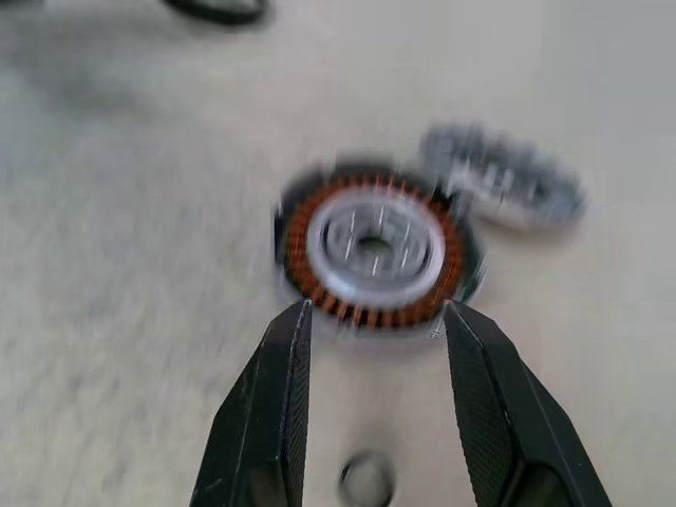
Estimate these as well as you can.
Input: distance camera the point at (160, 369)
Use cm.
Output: Approximately 15.3 cm.
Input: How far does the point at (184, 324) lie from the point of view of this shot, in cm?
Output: Approximately 16.5 cm.
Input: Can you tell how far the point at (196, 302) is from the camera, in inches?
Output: Approximately 6.8 in.
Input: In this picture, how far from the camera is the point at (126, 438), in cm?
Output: Approximately 13.9 cm.
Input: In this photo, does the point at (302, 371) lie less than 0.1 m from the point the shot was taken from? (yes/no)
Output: Yes.
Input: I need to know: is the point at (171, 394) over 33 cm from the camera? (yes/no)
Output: No.
